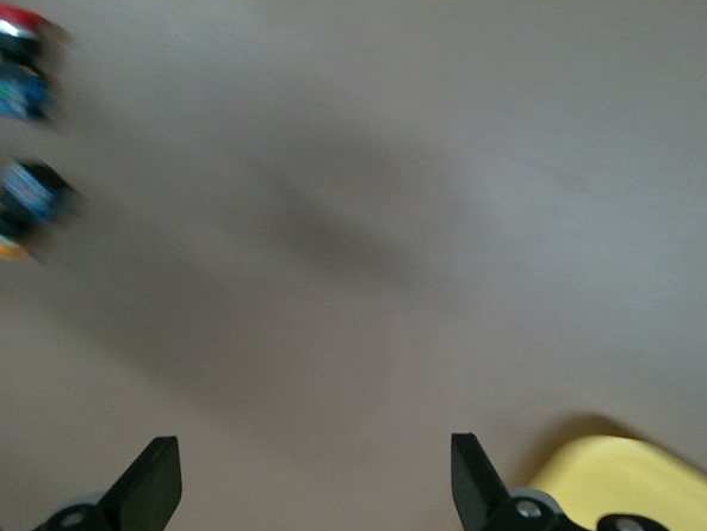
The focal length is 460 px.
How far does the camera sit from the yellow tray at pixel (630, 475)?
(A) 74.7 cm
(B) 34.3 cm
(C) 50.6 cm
(B) 34.3 cm
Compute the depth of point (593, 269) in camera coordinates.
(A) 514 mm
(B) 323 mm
(B) 323 mm
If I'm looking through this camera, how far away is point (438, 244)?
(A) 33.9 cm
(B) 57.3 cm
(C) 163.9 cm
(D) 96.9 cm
(A) 33.9 cm
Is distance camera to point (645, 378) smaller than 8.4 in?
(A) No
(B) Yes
(A) No
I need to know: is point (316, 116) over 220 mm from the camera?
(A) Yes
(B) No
(A) Yes
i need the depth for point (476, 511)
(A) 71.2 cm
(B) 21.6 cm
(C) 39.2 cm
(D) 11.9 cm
(D) 11.9 cm
